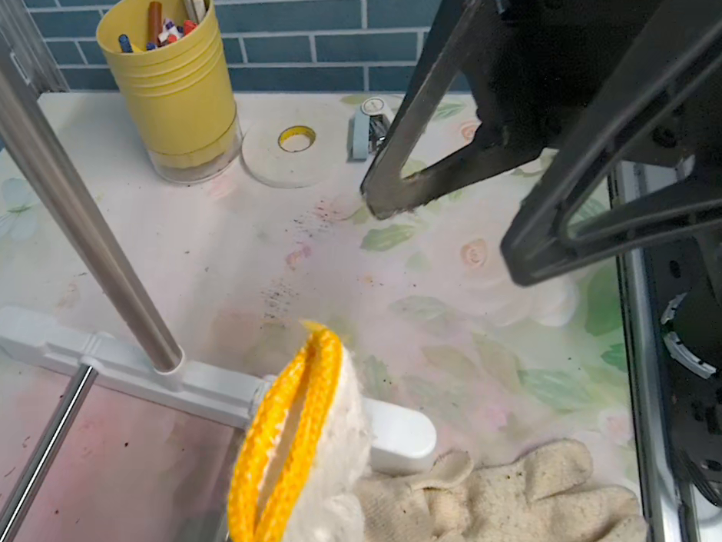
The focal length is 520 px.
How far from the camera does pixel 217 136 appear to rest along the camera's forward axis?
521 mm

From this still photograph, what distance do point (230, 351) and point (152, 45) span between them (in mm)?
308

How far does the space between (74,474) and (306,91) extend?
0.501 meters

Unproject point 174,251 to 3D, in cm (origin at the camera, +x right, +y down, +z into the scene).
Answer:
(-18.7, -1.8, 48.7)

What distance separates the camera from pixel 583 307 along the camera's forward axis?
45.7 cm

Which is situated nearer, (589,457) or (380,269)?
(589,457)

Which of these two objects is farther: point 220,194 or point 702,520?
point 220,194

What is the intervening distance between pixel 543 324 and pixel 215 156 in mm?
344

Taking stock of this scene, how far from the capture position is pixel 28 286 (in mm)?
467

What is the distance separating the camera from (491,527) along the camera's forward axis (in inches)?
13.62

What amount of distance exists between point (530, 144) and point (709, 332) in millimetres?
262

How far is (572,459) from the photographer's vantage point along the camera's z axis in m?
0.382

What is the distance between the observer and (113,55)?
0.429 meters

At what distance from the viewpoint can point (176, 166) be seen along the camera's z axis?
0.518 m

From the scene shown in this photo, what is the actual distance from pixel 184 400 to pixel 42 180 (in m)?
0.218

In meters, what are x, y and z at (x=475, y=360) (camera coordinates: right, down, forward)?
(0.083, 0.066, 0.430)

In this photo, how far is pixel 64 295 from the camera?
0.460m

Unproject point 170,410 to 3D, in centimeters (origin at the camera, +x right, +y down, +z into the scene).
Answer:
(-15.7, 10.8, 40.0)

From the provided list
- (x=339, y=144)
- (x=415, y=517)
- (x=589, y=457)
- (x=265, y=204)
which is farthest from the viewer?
(x=339, y=144)

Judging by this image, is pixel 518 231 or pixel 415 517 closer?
pixel 518 231

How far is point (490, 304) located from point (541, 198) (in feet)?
1.091

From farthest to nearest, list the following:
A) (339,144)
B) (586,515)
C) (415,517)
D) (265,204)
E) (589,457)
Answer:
1. (339,144)
2. (265,204)
3. (589,457)
4. (586,515)
5. (415,517)

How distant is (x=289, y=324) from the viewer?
443 millimetres
